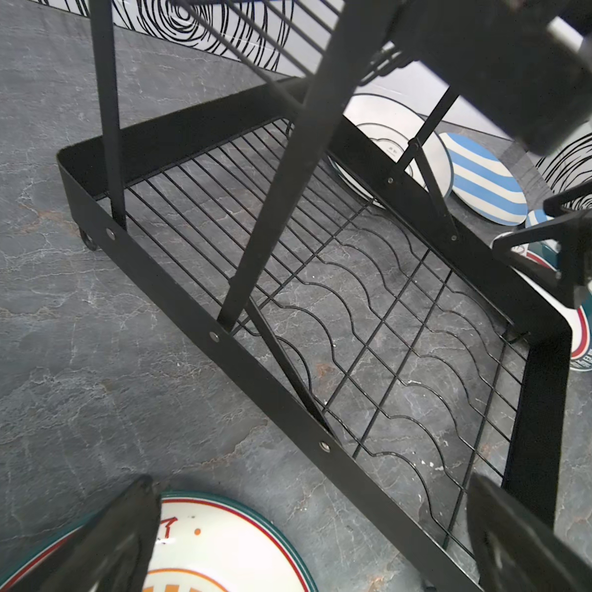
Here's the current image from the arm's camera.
1. which way in the cam pic up or down so the jaws face the orange sunburst plate seen at <212, 543>
In this camera frame, the fingers aim at the orange sunburst plate seen at <212, 543> once they move down.
2. How far in the gripper's pointing direction does the orange sunburst plate seen at <212, 543> lie beyond the fingertips?
The remaining forward travel before the fingers are even with the orange sunburst plate seen at <212, 543> is 53 mm.
3. For the orange sunburst plate seen at <212, 543>, what's the left/right correction for the gripper?
Seen from the wrist camera, the orange sunburst plate seen at <212, 543> is offset from the fingertips by 61 mm to the left.
